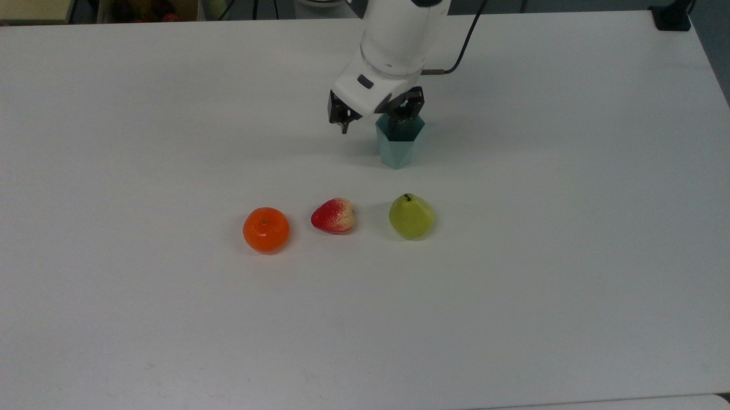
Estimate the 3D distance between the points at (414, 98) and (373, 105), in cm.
15.2
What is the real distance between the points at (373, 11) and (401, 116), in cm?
26.1
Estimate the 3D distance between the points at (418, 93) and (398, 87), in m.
0.127
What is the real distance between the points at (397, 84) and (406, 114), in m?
0.175
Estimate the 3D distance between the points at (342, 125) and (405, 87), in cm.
18.1
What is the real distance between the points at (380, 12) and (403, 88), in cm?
12.5
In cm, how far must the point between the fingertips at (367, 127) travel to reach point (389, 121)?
3.8
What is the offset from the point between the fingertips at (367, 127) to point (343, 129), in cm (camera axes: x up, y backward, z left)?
-0.7, 1.9, 4.0
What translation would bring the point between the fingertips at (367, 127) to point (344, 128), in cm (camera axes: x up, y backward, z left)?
-0.7, 2.7, 3.7
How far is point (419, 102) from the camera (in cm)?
76.4
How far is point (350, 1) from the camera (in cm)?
60.3
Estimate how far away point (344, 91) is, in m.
0.637
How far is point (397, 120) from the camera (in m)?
0.814
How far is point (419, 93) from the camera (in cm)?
76.6
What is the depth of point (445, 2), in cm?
53.6
